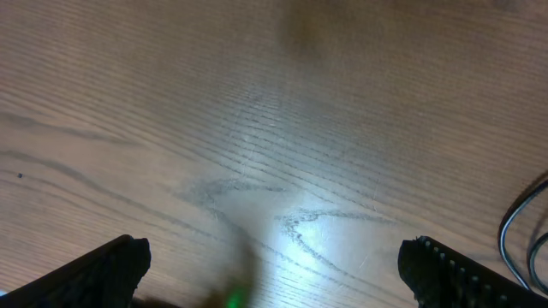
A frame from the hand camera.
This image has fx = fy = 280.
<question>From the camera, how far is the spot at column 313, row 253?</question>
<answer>27.7 centimetres</answer>
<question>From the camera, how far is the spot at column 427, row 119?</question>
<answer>22.1 centimetres</answer>
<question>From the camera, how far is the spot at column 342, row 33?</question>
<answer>21.1 centimetres</answer>
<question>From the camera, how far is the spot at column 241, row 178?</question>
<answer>26.2 centimetres</answer>
